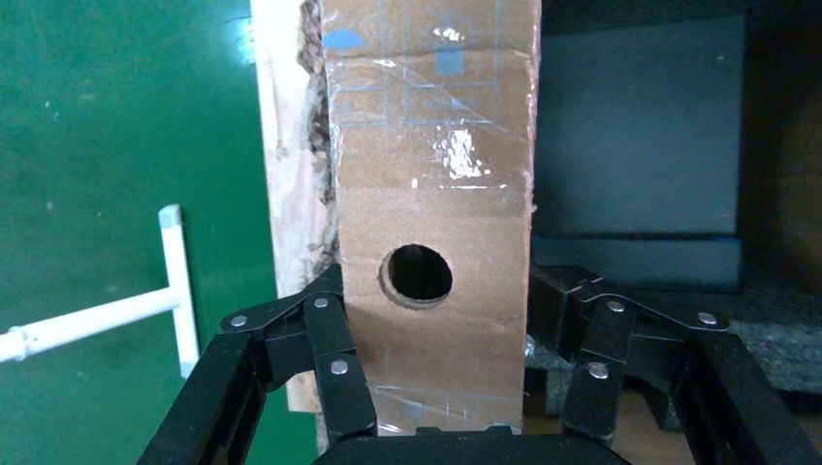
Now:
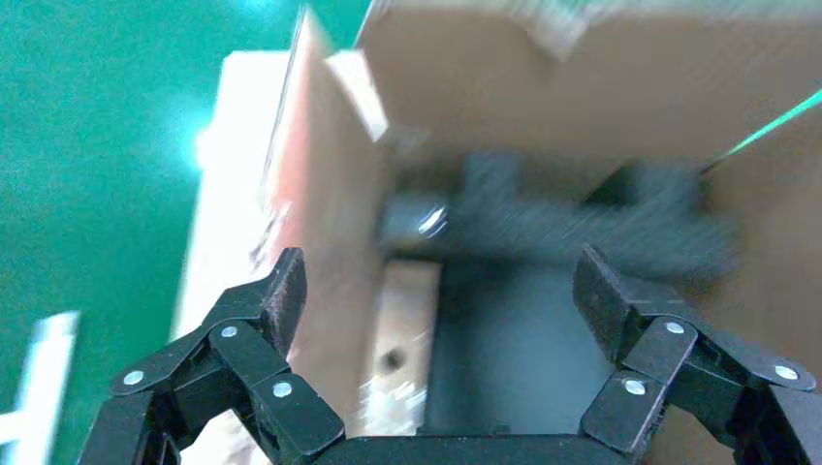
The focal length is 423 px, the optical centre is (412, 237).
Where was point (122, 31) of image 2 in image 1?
out of view
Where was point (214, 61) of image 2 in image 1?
out of view
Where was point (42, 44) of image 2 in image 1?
out of view
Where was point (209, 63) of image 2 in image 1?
out of view
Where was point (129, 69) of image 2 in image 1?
out of view
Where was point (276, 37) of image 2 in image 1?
out of view
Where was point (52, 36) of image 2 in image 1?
out of view
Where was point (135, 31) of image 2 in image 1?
out of view
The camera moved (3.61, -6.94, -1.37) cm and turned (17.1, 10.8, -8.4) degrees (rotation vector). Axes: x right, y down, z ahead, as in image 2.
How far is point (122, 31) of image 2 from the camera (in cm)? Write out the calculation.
Match in image 1: out of view, so can't triangulate
Depth ≈ 48.7 cm
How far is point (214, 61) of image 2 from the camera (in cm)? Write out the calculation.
Match in image 1: out of view, so can't triangulate
Depth ≈ 47.0 cm
